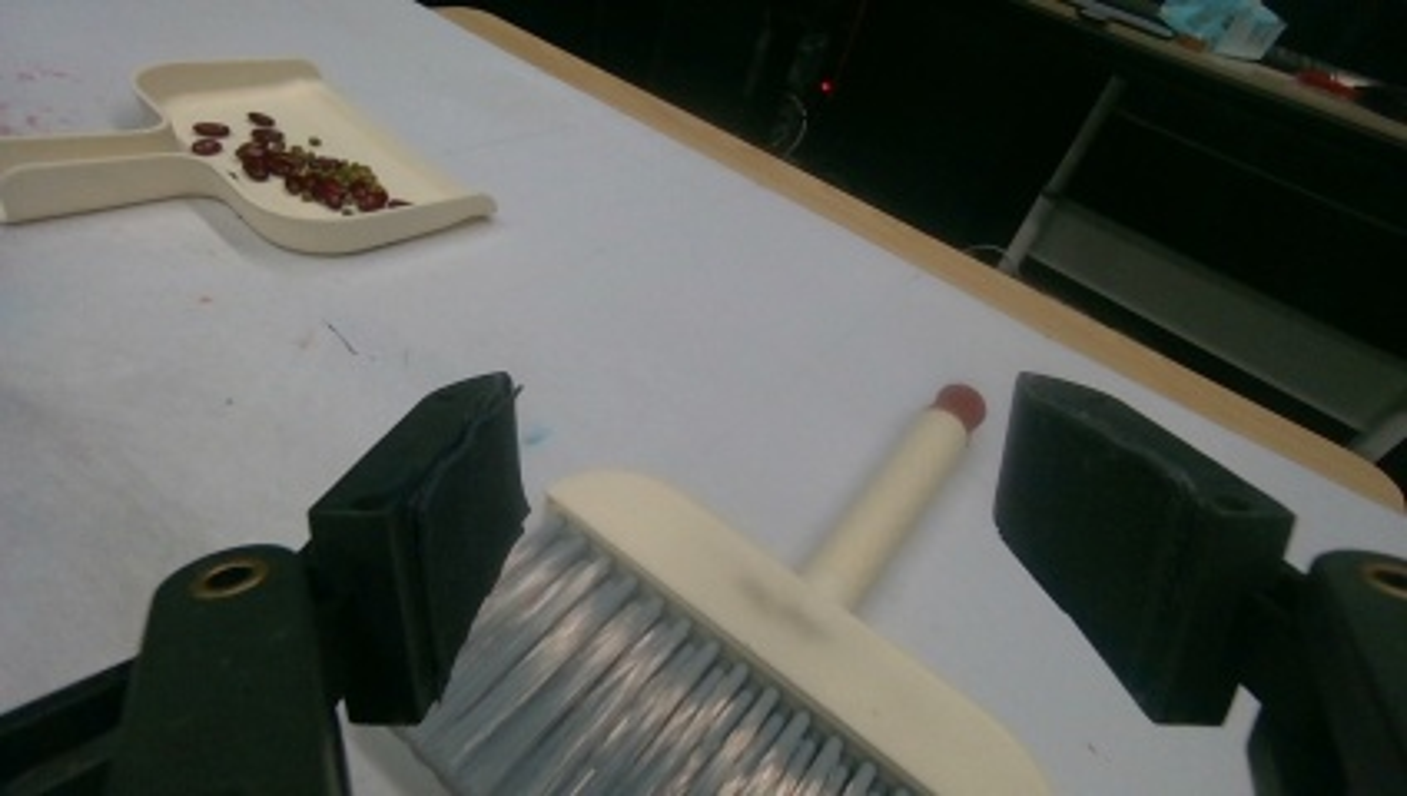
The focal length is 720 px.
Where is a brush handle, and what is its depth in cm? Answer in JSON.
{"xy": [841, 572], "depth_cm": 22.2}
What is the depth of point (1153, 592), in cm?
7.3
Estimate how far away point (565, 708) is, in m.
0.173
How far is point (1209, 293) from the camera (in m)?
1.441
